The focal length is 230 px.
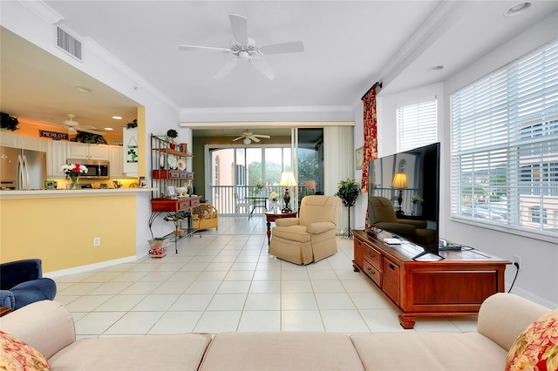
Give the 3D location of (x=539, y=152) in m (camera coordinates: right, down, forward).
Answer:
(2.32, -0.29, 2.06)

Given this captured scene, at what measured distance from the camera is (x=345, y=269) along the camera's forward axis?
3027 mm

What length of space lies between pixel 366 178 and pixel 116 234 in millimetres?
4062

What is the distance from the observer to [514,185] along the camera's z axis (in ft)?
7.48

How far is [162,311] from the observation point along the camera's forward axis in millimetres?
2090

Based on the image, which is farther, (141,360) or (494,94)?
(494,94)

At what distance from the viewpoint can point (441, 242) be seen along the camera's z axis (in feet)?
7.11

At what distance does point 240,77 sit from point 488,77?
3.07 metres

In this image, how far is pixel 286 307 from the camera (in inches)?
83.4

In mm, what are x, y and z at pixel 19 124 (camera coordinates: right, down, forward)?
(-5431, -1287, 4844)

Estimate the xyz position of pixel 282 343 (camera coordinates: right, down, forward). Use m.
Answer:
(0.02, 0.69, 1.01)

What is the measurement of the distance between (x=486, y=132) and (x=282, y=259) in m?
2.96

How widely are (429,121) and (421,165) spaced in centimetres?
191

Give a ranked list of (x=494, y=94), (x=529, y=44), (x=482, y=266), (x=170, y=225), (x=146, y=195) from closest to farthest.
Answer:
1. (x=482, y=266)
2. (x=529, y=44)
3. (x=494, y=94)
4. (x=146, y=195)
5. (x=170, y=225)

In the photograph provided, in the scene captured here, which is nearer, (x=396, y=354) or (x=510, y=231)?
(x=396, y=354)

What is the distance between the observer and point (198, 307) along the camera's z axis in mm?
2143

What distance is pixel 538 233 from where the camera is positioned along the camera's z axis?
2.02 metres

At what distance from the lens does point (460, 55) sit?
2.54 metres

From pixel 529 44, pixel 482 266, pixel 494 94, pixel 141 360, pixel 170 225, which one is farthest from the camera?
pixel 170 225

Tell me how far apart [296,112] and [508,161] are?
350 centimetres

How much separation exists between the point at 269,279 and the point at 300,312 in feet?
2.54

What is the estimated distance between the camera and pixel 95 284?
8.75ft

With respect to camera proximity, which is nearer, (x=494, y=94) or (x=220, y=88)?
(x=494, y=94)
